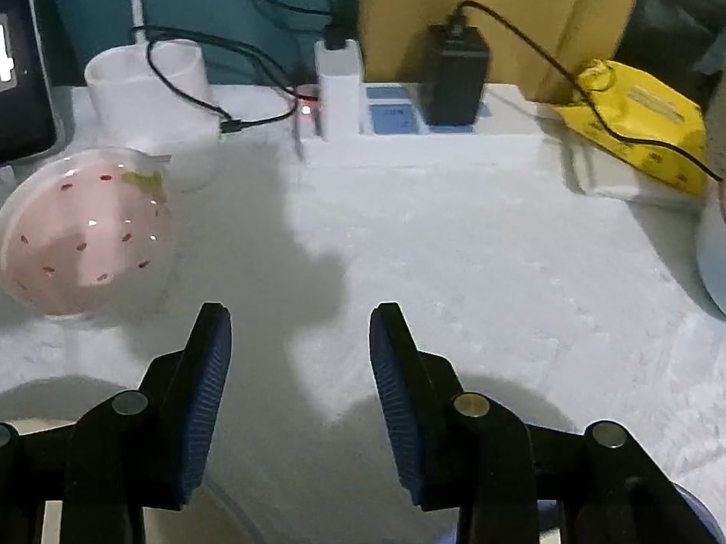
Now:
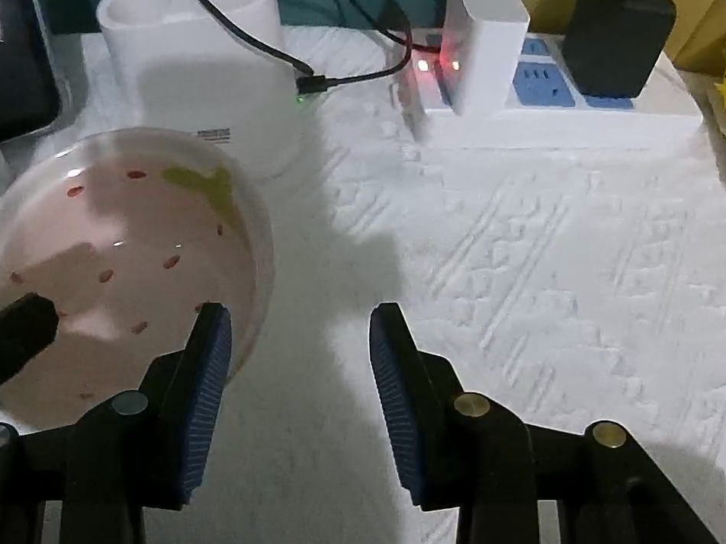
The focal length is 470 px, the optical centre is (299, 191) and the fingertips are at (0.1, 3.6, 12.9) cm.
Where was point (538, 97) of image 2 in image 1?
[391, 128]
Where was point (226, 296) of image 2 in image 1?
[159, 257]
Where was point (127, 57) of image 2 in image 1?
[104, 104]
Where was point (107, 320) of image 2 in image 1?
[81, 275]
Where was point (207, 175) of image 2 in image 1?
[149, 175]
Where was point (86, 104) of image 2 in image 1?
[74, 138]
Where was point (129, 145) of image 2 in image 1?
[102, 157]
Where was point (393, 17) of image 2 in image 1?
[300, 75]
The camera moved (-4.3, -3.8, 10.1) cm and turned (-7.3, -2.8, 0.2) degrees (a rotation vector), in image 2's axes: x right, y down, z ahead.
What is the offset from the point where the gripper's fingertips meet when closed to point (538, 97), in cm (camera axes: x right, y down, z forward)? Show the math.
In image 1: (391, 128)
Lens distortion: too large to triangulate
Depth by eye ≈ 21.9 cm
Right of the camera ≈ 12.5 cm
Down from the camera ≈ -4.9 cm
From the fingertips = (right, down, depth) − fingertips = (12.5, -4.9, 21.9) − (0.1, 3.6, 12.9) = (12.4, -8.5, 9.0) cm
Would closing now pinch that exact spot? no
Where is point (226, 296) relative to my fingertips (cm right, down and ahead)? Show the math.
In image 1: (159, 257)
Lens distortion: small
Corrected for the turn = (159, 257) rotated by (7.3, 2.8, -0.2) degrees = (185, 197)
Parallax in y = 197 − 296 = -99 px
Pixels from centre = 197 − 191 = 6 px
Depth = (focal length × move down − pixels from centre × move ahead) ÷ parallax = (470 × (-3.8) − 6 × 10.1) ÷ (-99) = (-1786 − 60.6) ÷ (-99) = -1846.6 ÷ (-99) = 18.7 cm
Right of the camera ≈ -3.0 cm
Down from the camera ≈ 4.3 cm
From the fingertips = (right, down, depth) − fingertips = (-3.0, 4.3, 18.7) − (0.1, 3.6, 12.9) = (-3.1, 0.7, 5.8) cm
Would closing now pinch that exact spot? no
